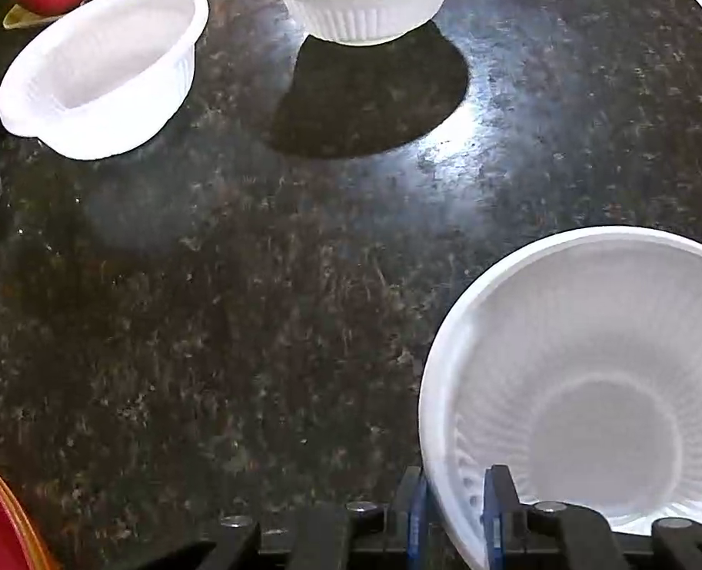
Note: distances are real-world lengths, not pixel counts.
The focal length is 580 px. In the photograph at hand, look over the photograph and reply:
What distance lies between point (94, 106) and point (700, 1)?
2008 mm

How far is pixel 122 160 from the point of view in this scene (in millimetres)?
309

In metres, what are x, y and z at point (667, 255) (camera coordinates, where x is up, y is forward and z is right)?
(0.011, 0.162, 0.099)

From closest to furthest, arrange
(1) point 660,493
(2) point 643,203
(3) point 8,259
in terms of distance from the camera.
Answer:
1. (1) point 660,493
2. (2) point 643,203
3. (3) point 8,259

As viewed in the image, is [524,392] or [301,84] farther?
[301,84]

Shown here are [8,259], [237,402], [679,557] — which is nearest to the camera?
[679,557]

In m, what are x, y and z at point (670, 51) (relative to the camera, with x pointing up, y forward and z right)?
(0.164, 0.320, 0.203)

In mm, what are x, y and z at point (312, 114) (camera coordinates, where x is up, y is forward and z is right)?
(94, 307, -23)

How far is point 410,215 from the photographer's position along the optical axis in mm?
265

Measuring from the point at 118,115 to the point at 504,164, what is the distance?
0.196 metres

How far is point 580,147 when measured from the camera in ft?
0.912

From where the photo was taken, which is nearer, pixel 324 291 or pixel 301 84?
pixel 324 291

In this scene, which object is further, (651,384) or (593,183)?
(593,183)

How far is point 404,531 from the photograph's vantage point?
100 mm

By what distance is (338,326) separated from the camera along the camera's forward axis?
0.240 metres

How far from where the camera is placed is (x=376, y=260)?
0.833 ft

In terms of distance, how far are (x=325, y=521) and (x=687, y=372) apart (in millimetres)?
142

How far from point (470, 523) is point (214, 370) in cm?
13.4

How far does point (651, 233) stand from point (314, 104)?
20.7cm

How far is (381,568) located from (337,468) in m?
0.118

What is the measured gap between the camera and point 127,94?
0.833 ft

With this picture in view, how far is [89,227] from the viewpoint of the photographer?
0.287 meters

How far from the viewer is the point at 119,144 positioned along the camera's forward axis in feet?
0.945
